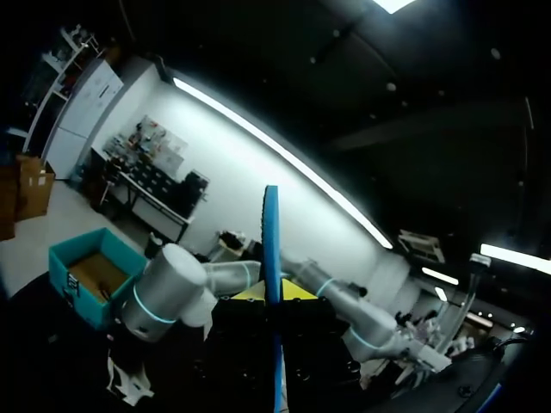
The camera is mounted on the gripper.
Need depth of the point at <181, 120> from the camera. [meters] Just the number. -> 2.68
Does the point at <263, 123> lie farther from the camera than the point at <348, 134>? (Y/N) -> Y.
In this image, which is closer: the point at <122, 163> or the point at <411, 257>? -> point at <122, 163>
What's farther from the viewpoint: the point at <362, 282> or the point at <261, 112>? -> point at <362, 282>
Distance, the point at <411, 257> to the point at <348, 134>, in meters? Just the number. -> 3.92
Please determine how far apart the point at <122, 163> and the point at <261, 112> are. [meters] Just the number. -> 2.50
